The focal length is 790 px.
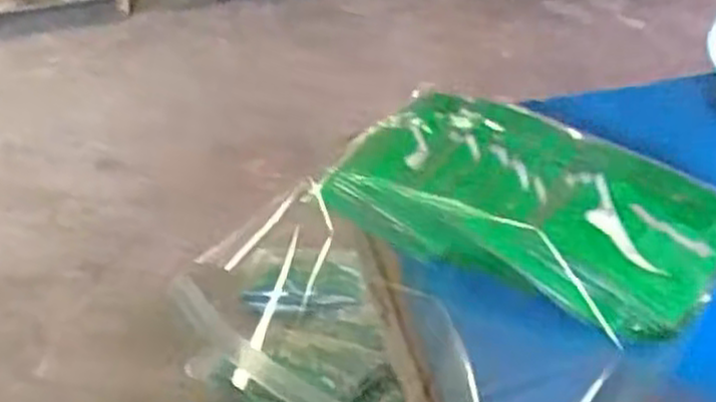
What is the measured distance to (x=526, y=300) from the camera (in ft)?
1.74

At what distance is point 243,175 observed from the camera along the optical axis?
180.5 centimetres

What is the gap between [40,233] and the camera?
186.4 centimetres

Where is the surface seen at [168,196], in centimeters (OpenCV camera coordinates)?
(-44.7, -0.9, 187.7)

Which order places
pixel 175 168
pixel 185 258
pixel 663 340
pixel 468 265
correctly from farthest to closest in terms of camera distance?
pixel 175 168 → pixel 185 258 → pixel 468 265 → pixel 663 340

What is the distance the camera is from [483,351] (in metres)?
0.54

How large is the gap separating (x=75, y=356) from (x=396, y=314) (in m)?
1.17

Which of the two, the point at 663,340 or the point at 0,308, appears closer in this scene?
the point at 663,340

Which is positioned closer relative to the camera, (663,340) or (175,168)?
(663,340)

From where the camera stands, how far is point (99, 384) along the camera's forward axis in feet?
4.82

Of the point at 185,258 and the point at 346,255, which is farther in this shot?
the point at 185,258

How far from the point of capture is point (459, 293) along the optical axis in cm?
54.9

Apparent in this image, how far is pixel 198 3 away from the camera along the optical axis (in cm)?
285.6

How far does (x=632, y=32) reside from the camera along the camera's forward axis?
2203mm

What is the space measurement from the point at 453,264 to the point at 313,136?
124.9cm

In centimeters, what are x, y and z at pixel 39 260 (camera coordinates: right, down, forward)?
(-70.7, 13.2, 176.5)

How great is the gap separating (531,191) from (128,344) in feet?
3.87

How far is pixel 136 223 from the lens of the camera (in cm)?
182.9

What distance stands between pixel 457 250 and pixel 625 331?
12.1cm

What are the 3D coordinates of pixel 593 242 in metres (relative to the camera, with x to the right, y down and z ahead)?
(0.155, 0.027, 0.520)

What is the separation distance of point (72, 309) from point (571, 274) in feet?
4.39

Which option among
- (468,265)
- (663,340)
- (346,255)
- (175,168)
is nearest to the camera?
(663,340)

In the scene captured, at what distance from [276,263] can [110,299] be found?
1.148 ft
